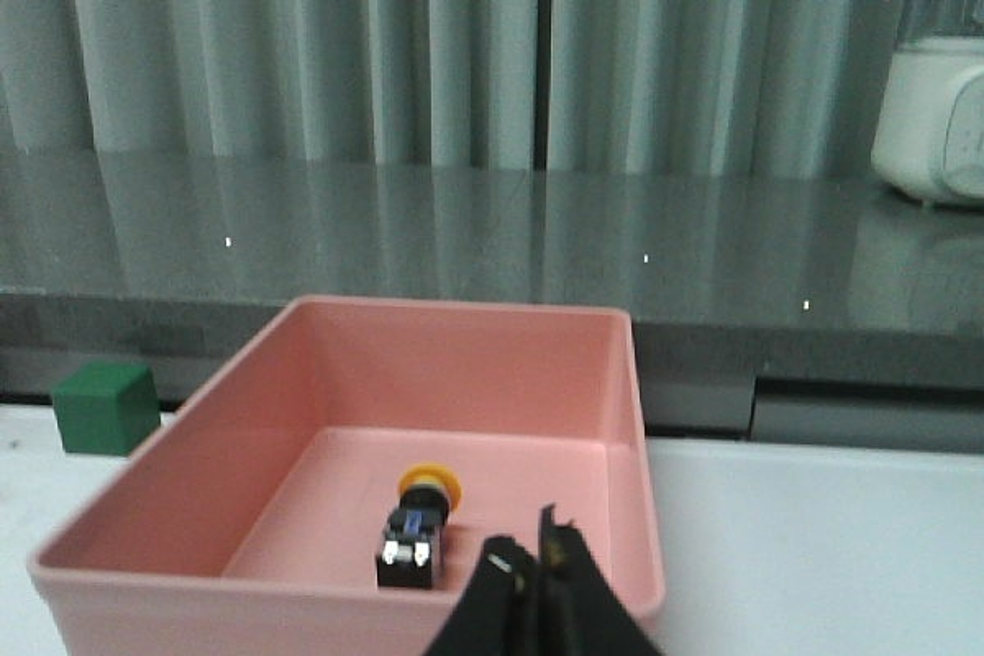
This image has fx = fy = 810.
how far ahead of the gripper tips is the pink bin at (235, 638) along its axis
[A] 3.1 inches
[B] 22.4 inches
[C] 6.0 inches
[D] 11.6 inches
C
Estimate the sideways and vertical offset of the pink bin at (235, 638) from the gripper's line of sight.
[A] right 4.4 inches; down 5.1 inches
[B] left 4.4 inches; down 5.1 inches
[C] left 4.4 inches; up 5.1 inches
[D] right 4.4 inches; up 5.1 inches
B
